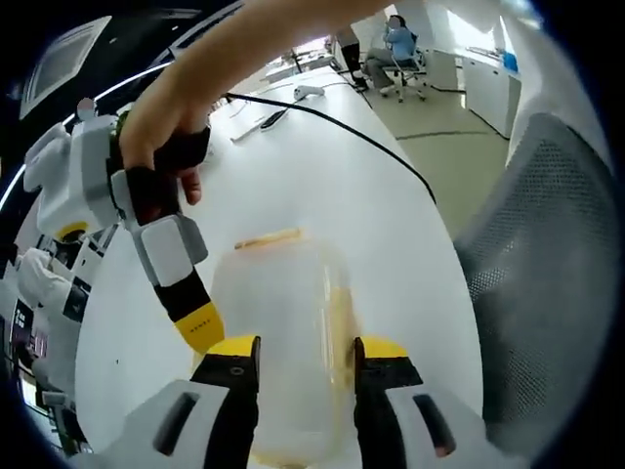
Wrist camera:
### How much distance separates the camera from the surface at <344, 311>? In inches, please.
Roughly 7.3 in.

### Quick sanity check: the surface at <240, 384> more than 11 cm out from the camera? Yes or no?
No

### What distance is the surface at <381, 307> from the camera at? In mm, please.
The camera is 176 mm from the surface at <381, 307>.

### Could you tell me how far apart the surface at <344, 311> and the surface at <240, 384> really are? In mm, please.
Looks like 138 mm.

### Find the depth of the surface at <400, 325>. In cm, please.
16.0 cm, roughly.

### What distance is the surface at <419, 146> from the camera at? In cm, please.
Maybe 144.4 cm.

